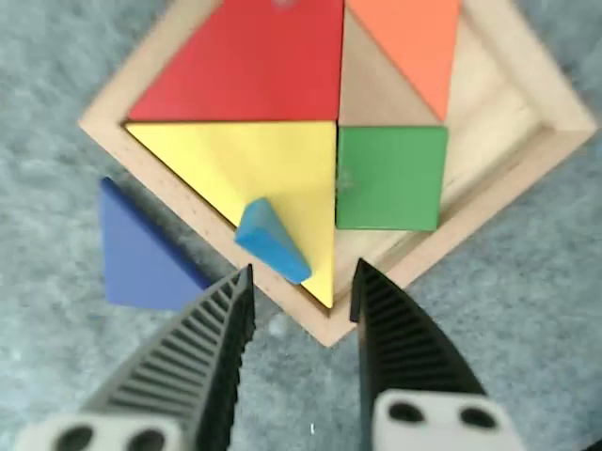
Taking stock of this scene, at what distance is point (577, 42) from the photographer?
0.454 ft

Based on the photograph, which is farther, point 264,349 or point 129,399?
point 264,349

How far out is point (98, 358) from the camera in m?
0.179

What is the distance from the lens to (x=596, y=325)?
174 mm

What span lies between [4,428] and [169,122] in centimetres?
16.5

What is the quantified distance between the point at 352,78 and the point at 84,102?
0.298 feet

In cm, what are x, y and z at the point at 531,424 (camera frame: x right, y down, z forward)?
(10.4, 8.9, 19.1)

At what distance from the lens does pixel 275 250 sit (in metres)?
0.140

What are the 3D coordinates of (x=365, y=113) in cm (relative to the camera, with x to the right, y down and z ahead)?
(2.1, -3.7, 13.8)

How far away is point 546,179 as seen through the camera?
15.4 cm

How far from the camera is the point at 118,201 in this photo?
0.489ft

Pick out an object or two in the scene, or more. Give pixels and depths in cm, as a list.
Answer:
- dark blue triangle (136, 254): 15.5 cm
- small light-blue triangle (271, 240): 13.6 cm
- yellow triangle (254, 160): 14.3 cm
- red triangle (254, 61): 13.3 cm
- green square (390, 177): 14.5 cm
- orange triangle (409, 38): 12.9 cm

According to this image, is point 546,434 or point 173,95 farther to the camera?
point 546,434

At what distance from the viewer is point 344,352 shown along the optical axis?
179 millimetres

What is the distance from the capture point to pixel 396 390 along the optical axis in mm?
81

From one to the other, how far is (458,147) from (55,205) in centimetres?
14.7

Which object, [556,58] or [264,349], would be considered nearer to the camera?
[556,58]

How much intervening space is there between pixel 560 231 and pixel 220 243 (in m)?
0.127
